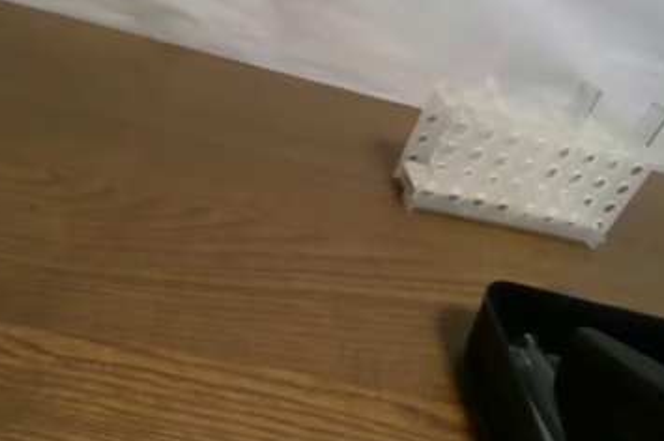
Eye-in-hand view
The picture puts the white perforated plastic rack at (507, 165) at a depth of 47.0 centimeters.
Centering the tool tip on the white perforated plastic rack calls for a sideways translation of 17.3 centimeters to the right.
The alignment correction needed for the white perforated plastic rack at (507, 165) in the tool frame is 17.3 centimeters to the right and 15.2 centimeters down.
